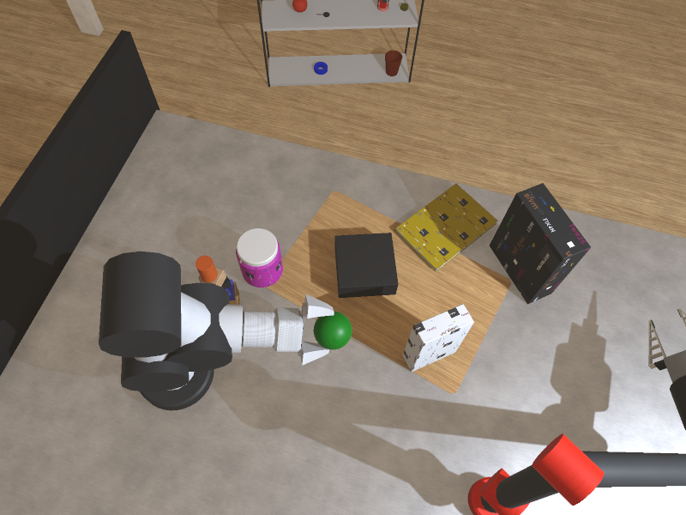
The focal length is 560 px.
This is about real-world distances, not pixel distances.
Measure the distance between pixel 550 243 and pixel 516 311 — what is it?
20.0 centimetres

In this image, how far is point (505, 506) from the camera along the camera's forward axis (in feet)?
2.771

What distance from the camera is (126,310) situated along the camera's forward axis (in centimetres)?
71.9

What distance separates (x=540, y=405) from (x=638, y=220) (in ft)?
5.375

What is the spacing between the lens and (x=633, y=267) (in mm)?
1188

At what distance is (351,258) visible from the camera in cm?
112.5

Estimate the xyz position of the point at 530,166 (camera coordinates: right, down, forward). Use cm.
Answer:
(83.0, -40.1, 248.0)

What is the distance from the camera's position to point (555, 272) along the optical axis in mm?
1019

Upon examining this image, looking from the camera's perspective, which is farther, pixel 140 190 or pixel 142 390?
pixel 140 190

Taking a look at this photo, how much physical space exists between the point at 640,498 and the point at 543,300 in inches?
15.27

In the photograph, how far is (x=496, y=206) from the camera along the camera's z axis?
4.112 ft

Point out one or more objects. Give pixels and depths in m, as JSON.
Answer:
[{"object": "ball", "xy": [333, 330], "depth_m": 0.936}, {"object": "cylinder", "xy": [206, 269], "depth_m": 0.961}, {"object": "box", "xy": [365, 265], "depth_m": 1.119}]

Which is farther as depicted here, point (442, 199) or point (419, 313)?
point (442, 199)

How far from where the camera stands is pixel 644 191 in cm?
243.0

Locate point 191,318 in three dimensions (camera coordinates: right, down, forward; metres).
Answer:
(-0.224, 0.091, 0.827)

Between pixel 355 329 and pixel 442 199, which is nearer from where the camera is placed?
pixel 355 329

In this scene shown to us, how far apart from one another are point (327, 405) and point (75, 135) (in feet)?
2.328

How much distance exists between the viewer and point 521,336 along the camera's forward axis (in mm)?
1111
